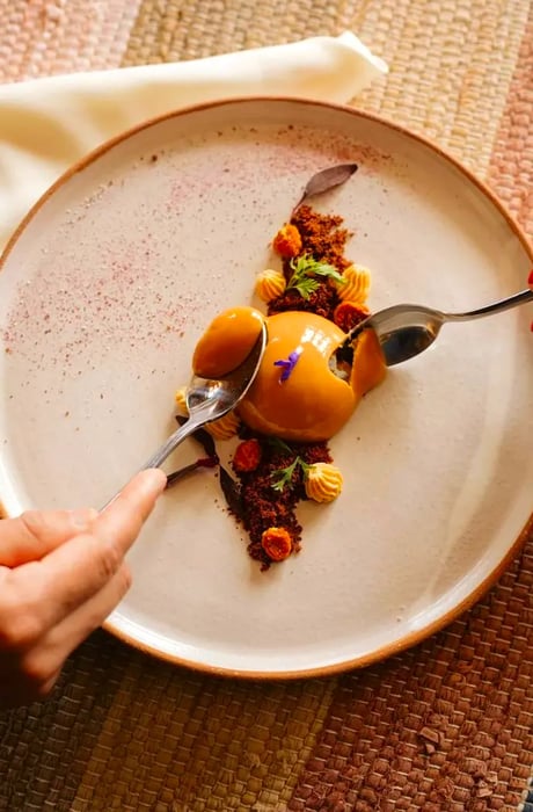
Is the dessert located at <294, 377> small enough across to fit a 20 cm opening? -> yes
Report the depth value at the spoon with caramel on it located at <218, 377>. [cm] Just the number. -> 64.4
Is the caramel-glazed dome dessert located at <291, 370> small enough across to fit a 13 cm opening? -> yes
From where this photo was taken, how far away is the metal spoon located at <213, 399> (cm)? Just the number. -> 64.1
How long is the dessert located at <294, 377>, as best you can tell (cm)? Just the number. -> 18.9
